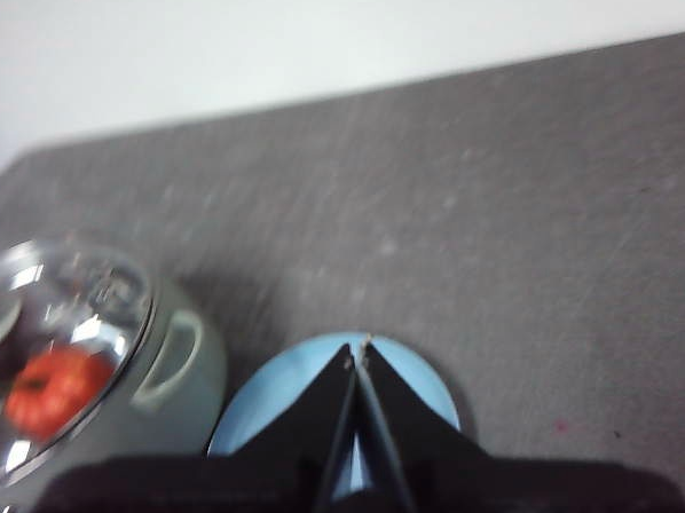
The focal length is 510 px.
**Question:** Which has the lower depth value, the surface at (124,1) or the surface at (181,249)?
**Answer:** The surface at (181,249)

**Question:** How far away from the viewer does the surface at (209,69) sit?
**Answer:** 82 cm

**Question:** Taking 200 cm as the threshold, is the surface at (116,16) beyond it from the camera?
**Answer:** No

**Question:** Please tell me the depth of the surface at (538,191) as seen from the camera.
**Answer:** 53 cm

